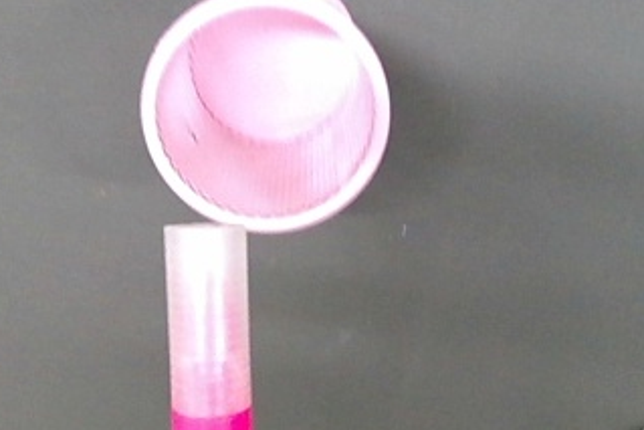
Before I pick it up, is the pink cup wider than 7 centimeters? Answer yes or no.
Answer:
yes
